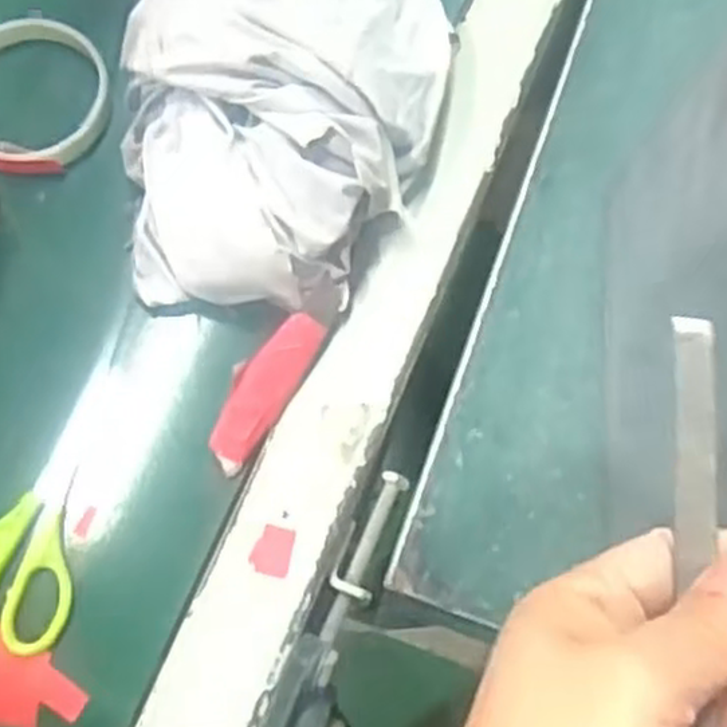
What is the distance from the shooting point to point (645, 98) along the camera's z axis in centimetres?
54.7

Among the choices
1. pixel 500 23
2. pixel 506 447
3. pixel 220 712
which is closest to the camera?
pixel 220 712

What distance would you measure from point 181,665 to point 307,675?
0.181 ft

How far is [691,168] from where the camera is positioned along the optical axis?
1.325ft

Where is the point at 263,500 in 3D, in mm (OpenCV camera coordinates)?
(-46, 63, 457)

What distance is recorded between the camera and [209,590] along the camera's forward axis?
0.445 metres

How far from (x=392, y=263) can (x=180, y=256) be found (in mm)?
104

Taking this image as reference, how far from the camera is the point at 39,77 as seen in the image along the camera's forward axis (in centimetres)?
51.3

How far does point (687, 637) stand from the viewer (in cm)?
21.0

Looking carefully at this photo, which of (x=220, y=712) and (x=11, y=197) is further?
(x=11, y=197)

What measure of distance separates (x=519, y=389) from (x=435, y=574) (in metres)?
0.098

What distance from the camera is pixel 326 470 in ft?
1.515

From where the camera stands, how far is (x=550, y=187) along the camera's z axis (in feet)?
1.723

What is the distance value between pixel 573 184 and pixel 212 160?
7.76 inches

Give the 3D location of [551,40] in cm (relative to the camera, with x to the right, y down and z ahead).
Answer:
(10.4, -17.9, 54.2)

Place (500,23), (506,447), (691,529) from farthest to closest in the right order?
(500,23), (506,447), (691,529)

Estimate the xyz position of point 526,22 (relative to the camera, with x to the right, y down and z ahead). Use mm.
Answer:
(90, -188, 538)

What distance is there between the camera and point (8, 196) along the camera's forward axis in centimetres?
49.8

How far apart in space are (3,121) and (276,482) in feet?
0.788

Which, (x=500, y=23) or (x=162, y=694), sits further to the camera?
(x=500, y=23)

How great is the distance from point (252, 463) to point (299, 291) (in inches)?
3.28

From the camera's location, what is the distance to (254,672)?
1.434 feet

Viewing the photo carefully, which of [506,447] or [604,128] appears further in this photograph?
[604,128]
